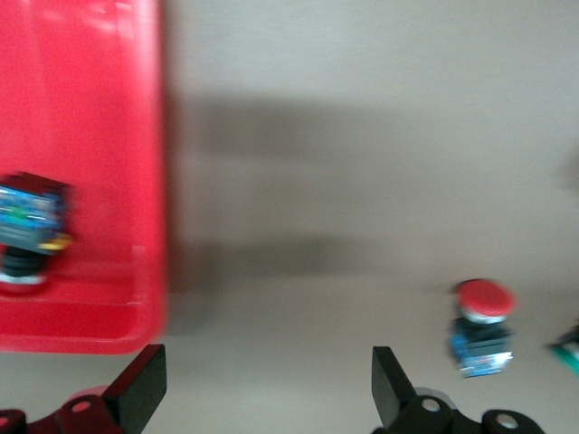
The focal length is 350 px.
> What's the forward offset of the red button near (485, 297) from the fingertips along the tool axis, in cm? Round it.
Around 11 centimetres forward.
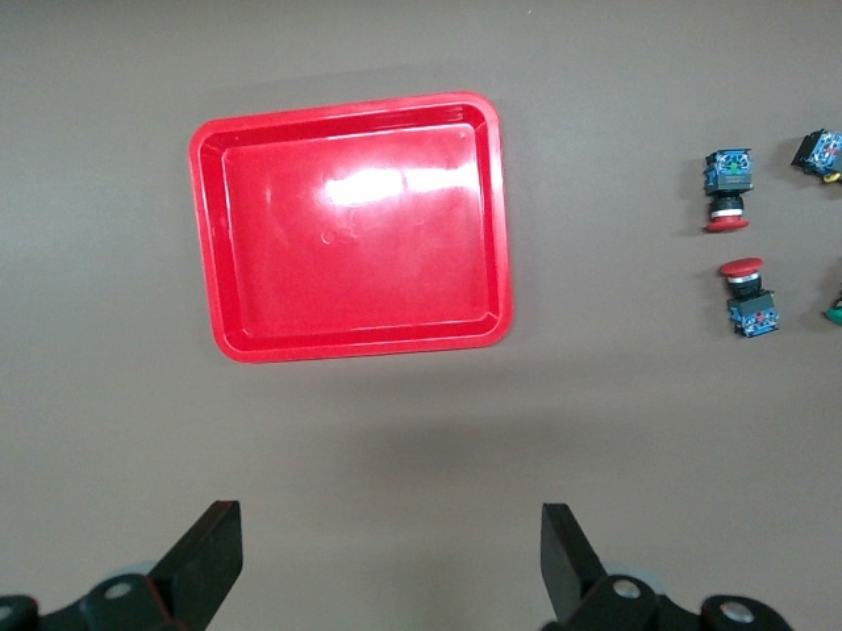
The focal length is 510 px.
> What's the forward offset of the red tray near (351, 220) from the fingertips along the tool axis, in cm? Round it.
Around 42 centimetres forward.
